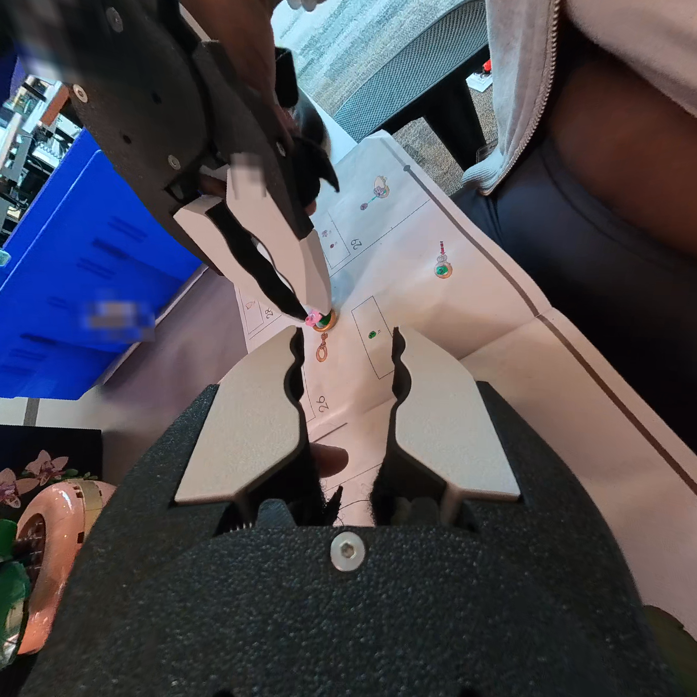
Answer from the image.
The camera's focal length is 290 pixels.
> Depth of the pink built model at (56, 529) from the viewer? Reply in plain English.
I'd say 155 millimetres.
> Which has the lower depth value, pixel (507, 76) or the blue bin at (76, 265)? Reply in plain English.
Closer: pixel (507, 76)
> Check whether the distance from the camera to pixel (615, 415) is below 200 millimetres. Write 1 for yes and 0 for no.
1
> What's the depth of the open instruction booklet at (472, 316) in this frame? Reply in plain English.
148 millimetres, roughly.
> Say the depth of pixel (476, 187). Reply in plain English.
Maybe 209 millimetres.
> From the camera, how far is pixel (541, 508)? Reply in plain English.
59 millimetres.
